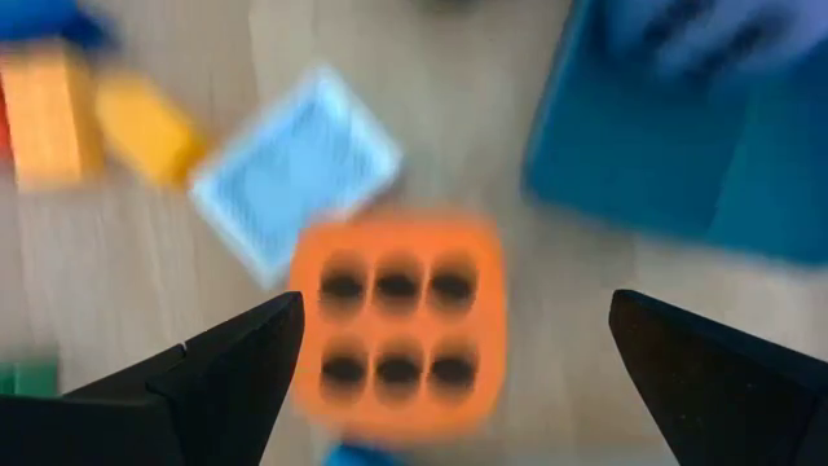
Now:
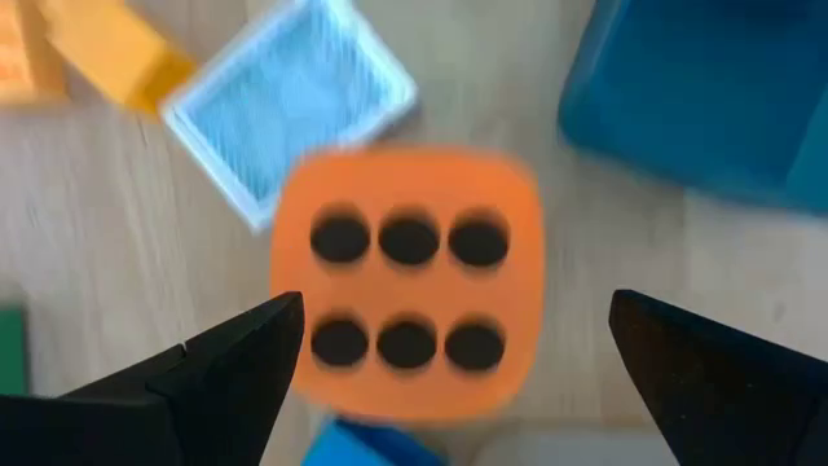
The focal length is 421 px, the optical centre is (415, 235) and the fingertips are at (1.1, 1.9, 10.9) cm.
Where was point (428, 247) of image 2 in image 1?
[413, 295]
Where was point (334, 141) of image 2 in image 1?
[334, 206]
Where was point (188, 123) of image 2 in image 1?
[212, 193]
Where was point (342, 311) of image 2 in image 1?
[343, 350]
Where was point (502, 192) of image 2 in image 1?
[470, 246]
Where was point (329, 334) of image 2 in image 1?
[333, 370]
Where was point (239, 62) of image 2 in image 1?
[255, 142]
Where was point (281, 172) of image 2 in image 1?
[290, 234]
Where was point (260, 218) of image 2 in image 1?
[271, 274]
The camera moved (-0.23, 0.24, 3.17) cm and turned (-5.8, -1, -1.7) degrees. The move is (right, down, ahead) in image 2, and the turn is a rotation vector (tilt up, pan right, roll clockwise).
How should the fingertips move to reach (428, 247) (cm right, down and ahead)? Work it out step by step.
Match in image 1: (413, 295)
Lens distortion: small
Corrected for the turn = (413, 295) rotated by (5.8, 1, 1.7) degrees = (419, 252)
Shift in x = 419 - 428 = -9 px, too small to triangulate
Depth ≈ 11.4 cm
Right of the camera = (x - centre x) · depth / focal length = (428 - 415) · 11.4 / 421 = 0.4 cm
Down from the camera = (y - centre y) · depth / focal length = (247 - 235) · 11.4 / 421 = 0.3 cm
Offset = (right, down, depth) - fingertips = (0.4, 0.3, 11.4) - (1.1, 1.9, 10.9) = (-0.7, -1.6, 0.5) cm
If I closed now, would that point be between the fingertips? maybe
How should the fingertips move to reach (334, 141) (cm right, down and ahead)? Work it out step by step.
Match in image 1: (334, 206)
Lens distortion: small
Corrected for the turn = (334, 206) rotated by (5.8, 1, 1.7) degrees = (342, 161)
Shift in y = 161 - 141 = 20 px
Pixels from centre = 161 - 235 = -74 px
Depth = (focal length · move down - pixels from centre · move ahead) / shift = (421 · 0.24 - (-74) · 3.17) / 20 = (101.04 - (-234.58)) / 20 = 335.62 / 20 = 16.8 cm
Right of the camera = (x - centre x) · depth / focal length = (334 - 415) · 16.8 / 421 = -3.2 cm
Down from the camera = (y - centre y) · depth / focal length = (141 - 235) · 16.8 / 421 = -3.8 cm
Offset = (right, down, depth) - fingertips = (-3.2, -3.8, 16.8) - (1.1, 1.9, 10.9) = (-4.3, -5.7, 5.9) cm
If I closed now, would that point be between the fingertips? no
